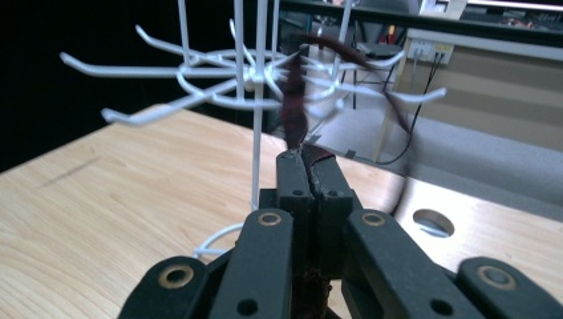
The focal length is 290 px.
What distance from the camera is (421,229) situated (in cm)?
36.1

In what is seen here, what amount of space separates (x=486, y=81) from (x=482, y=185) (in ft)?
2.354

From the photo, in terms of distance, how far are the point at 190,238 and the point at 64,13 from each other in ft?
2.803

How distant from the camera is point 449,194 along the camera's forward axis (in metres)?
0.414

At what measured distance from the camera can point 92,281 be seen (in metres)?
0.272

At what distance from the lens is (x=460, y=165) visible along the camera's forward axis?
6.112ft

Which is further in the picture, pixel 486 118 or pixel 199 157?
pixel 486 118

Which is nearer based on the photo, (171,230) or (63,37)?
(171,230)

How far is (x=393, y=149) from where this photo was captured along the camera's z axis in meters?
1.870

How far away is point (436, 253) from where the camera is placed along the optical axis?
0.327 m

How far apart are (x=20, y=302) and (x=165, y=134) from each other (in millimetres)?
301

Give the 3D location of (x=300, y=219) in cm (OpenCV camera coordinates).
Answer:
(0.5, 1.6, 7.8)

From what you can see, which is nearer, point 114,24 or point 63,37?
point 63,37

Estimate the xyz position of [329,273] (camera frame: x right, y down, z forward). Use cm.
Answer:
(1.4, 3.2, 8.1)

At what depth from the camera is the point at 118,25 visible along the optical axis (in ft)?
3.059

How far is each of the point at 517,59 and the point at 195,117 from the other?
1.344 meters

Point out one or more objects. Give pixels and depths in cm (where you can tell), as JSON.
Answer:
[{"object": "white wire display rack", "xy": [219, 85]}, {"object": "dark maroon looped headband", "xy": [296, 110], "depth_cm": 11.1}]

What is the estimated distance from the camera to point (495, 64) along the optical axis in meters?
1.225
